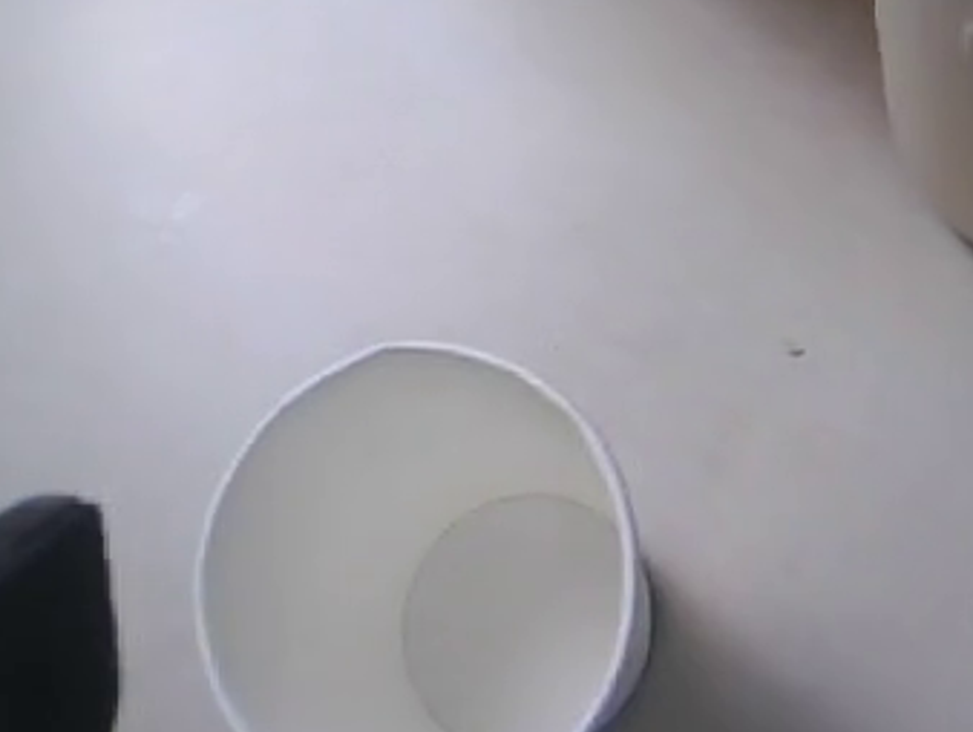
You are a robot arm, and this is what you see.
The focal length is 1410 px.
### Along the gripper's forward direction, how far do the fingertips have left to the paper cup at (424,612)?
That'd be 0.158 metres.

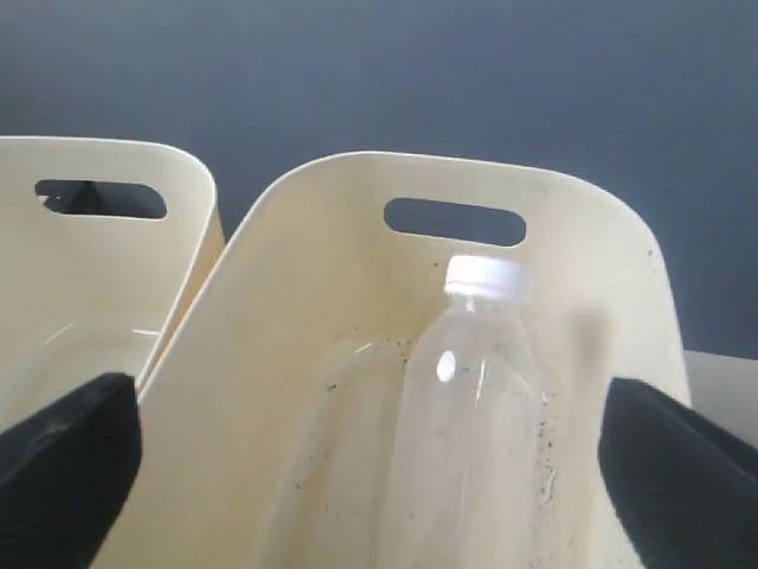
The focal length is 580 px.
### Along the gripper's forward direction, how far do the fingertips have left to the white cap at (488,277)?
That'd be 0.183 metres.

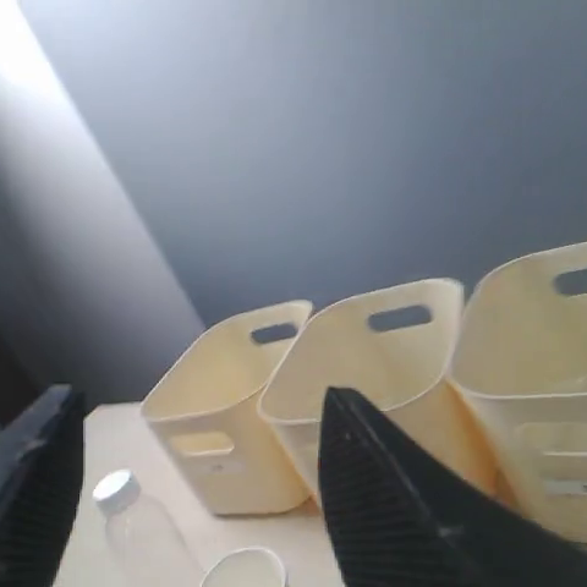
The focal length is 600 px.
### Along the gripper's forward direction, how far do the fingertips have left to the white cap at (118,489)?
That'd be 0.314 metres.

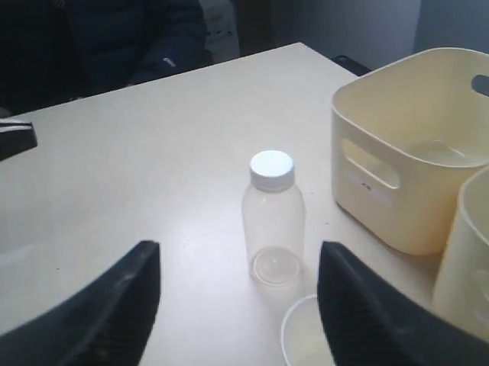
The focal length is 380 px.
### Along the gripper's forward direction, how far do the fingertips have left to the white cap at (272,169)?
That'd be 0.194 metres.

